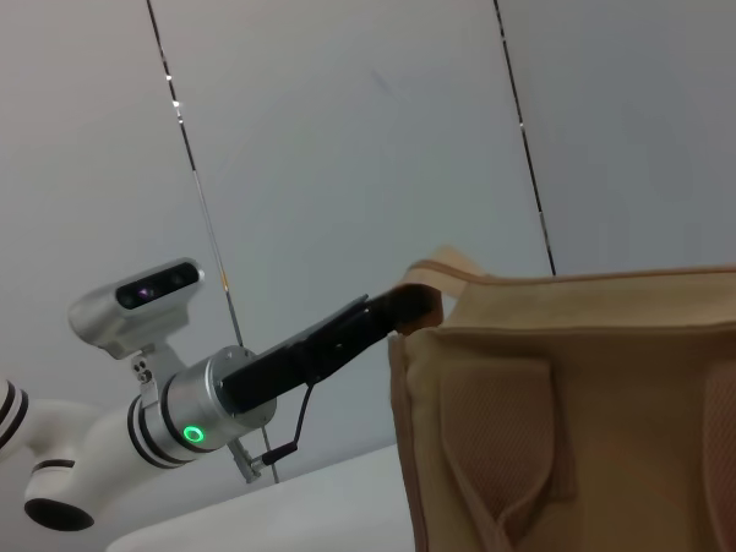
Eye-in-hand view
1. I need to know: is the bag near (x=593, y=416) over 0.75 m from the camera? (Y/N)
N
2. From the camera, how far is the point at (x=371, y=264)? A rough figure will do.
0.86 m
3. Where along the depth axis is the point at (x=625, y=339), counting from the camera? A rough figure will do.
0.29 m
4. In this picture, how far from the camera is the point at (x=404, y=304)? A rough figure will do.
0.42 m
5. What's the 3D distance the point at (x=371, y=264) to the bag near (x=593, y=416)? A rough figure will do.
0.56 m
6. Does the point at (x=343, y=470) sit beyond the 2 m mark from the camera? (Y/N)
N
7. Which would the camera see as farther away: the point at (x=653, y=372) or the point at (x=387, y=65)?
The point at (x=387, y=65)
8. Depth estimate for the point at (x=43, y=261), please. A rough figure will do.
0.78 m
